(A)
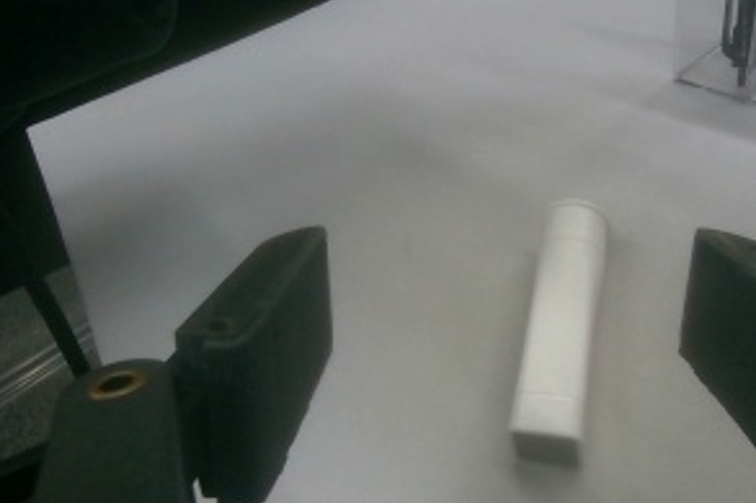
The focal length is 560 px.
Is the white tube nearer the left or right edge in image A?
Right
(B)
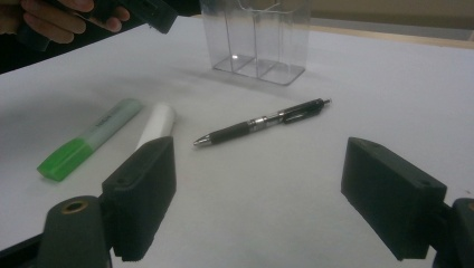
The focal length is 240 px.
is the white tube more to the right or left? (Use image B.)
Left
